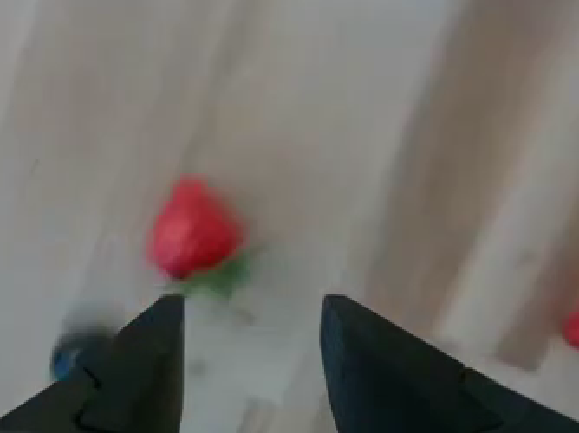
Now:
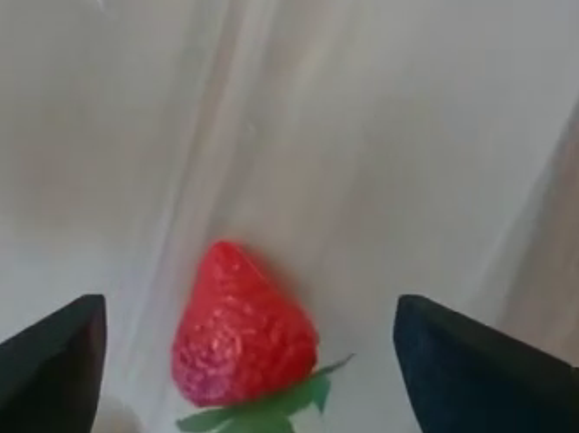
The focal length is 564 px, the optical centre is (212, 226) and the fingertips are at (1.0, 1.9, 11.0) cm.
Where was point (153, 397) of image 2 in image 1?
[131, 272]
